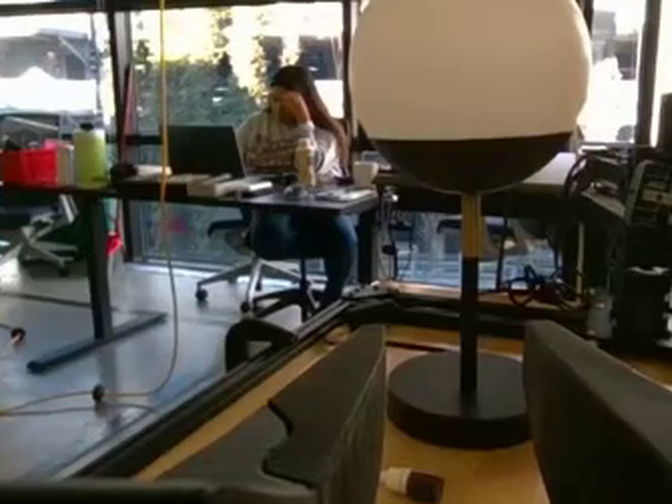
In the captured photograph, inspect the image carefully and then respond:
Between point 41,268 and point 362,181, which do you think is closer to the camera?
point 362,181

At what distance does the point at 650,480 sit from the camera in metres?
0.069

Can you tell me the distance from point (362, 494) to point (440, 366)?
577 mm

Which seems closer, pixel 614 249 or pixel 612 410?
pixel 612 410

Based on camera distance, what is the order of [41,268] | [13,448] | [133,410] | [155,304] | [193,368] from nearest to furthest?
[13,448] < [133,410] < [193,368] < [155,304] < [41,268]

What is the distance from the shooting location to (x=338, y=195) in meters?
2.296

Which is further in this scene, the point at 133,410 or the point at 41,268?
the point at 41,268

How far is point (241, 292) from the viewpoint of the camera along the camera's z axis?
4107 millimetres

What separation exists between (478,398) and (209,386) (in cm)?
25.9

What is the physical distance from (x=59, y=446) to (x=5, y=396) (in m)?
0.557

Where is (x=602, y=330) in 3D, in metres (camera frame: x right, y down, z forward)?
(0.314, 0.092, 0.737)

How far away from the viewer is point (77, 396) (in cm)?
282.8

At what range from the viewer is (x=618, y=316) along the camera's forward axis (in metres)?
0.721

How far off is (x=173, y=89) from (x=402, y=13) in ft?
12.126

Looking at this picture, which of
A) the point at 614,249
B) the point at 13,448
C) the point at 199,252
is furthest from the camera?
the point at 199,252

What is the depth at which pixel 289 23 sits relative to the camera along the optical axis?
11.584 ft

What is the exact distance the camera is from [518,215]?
3.611 feet

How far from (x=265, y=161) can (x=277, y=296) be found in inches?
42.95

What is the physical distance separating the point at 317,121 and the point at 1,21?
2919 millimetres

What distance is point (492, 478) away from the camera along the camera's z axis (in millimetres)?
498

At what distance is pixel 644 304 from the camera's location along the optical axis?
701 millimetres

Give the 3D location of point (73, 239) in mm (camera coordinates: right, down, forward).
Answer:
(-1657, -78, 4307)

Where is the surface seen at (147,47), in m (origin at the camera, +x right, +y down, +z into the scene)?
(-1.115, -1.225, 3.985)
